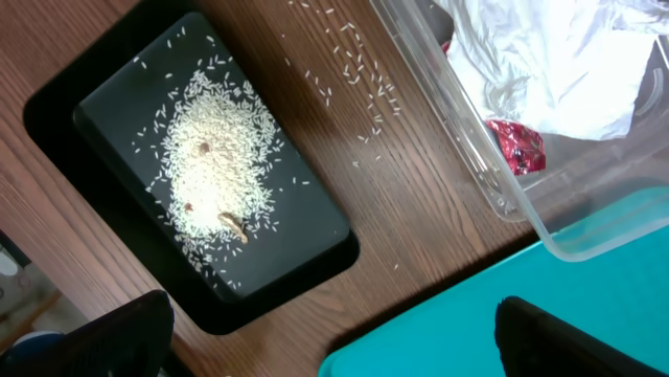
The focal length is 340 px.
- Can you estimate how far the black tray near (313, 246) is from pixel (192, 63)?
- ~20.3 centimeters
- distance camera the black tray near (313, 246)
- ~34.5 centimeters
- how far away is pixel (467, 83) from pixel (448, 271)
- ~18.7 centimeters
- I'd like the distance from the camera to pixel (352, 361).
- ~38.5 centimeters
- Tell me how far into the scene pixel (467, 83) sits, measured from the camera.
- ~26.3 centimeters
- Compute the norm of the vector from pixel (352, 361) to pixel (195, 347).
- ~18.2 centimeters
